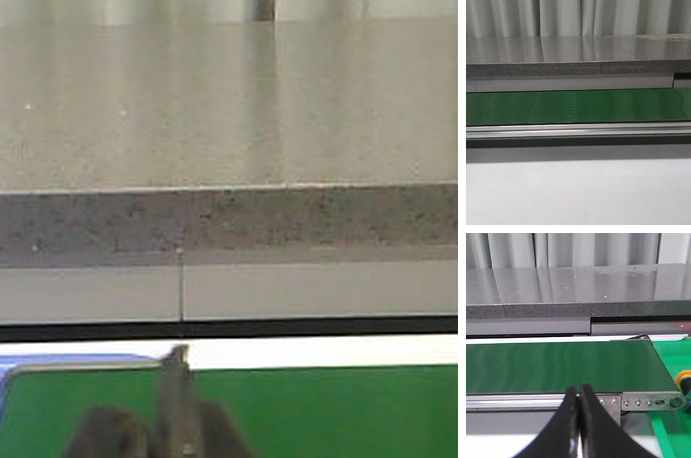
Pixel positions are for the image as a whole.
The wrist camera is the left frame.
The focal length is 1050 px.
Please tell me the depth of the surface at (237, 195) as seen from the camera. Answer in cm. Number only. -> 59.2
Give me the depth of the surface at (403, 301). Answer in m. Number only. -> 0.623
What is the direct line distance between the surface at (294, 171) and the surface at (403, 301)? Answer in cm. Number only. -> 9.9
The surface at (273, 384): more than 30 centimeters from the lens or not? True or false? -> True.
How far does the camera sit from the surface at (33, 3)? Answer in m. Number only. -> 1.059
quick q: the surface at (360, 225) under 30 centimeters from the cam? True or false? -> False.
